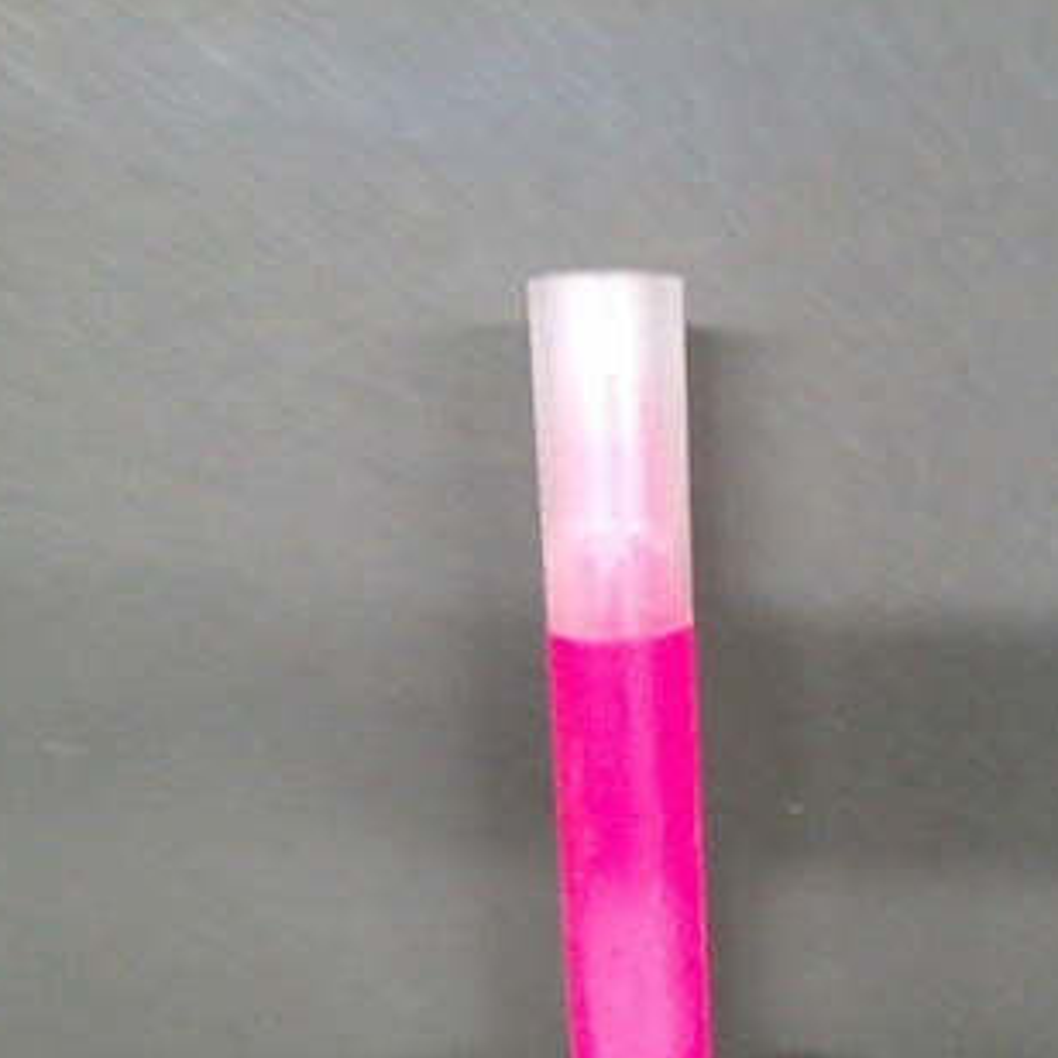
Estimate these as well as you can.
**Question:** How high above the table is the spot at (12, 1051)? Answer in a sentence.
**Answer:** It's 0 mm up.

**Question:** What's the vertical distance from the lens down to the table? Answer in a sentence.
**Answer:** The camera is at 160 mm.

